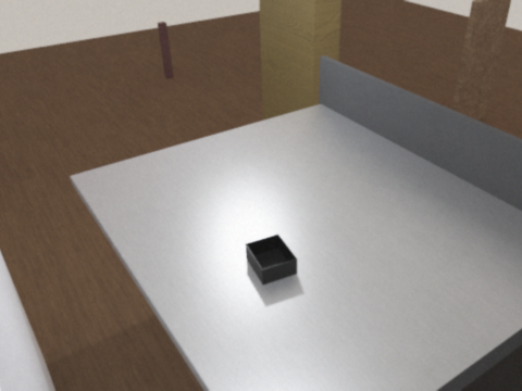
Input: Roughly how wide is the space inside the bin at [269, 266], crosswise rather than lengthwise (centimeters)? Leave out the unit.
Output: 8.1
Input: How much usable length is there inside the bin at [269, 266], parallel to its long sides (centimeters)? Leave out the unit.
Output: 10.0
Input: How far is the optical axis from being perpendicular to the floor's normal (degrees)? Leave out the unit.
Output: 33
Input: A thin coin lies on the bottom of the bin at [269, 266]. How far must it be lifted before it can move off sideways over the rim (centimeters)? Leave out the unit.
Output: 4.2
